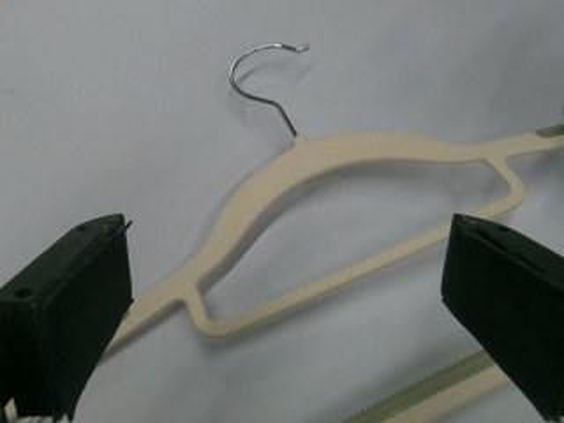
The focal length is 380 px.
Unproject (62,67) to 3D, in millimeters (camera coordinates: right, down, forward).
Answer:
(-142, -93, 235)

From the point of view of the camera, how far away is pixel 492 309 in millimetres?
85

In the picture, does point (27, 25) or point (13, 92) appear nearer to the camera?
point (13, 92)

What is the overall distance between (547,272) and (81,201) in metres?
0.188

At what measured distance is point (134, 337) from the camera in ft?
0.509

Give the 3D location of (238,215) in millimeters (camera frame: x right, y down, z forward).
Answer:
(-22, 2, 187)

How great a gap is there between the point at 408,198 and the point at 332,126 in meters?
0.059

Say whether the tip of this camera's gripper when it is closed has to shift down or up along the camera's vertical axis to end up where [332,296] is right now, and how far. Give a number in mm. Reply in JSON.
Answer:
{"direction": "down", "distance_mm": 30}

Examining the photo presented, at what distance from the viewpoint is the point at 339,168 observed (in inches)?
8.04

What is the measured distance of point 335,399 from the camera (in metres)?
0.149

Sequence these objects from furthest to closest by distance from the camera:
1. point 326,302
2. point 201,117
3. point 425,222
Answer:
1. point 201,117
2. point 425,222
3. point 326,302

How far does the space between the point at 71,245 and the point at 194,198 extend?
117mm

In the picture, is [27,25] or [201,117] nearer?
[201,117]

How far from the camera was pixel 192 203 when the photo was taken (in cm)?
18.9

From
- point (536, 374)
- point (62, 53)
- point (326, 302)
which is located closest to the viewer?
point (536, 374)

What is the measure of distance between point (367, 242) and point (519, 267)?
107mm

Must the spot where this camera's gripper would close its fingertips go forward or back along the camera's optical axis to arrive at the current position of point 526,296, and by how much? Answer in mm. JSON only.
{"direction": "back", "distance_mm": 37}

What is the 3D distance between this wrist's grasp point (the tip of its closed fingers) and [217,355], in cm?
7.0

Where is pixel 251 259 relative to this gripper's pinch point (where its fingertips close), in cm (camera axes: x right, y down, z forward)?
(-1.4, 1.5, 6.2)

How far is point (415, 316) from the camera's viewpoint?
0.168 metres

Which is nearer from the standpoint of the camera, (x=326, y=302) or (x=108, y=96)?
(x=326, y=302)

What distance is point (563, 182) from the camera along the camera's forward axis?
207 millimetres

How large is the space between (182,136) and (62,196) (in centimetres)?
7.1

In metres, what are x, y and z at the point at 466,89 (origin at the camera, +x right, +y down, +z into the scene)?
(0.110, -0.074, 0.241)

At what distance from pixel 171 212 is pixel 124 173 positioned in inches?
1.46

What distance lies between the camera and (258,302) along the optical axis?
0.545ft

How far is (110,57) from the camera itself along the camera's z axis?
242 mm
